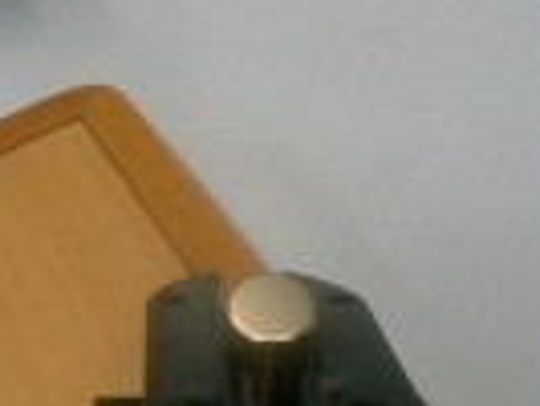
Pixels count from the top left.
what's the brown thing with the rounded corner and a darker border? a wooden or wood-look panel, maybe a tabletop
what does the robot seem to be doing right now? it looks like the gripper is holding something with a round, flat, pale gold end, but the wider task isn't clear.
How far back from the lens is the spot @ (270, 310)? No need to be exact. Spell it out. ninety-one millimetres
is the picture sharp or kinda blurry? it's pretty blurry and soft, with not much fine detail.
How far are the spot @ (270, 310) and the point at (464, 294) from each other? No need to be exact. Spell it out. sixty-six millimetres
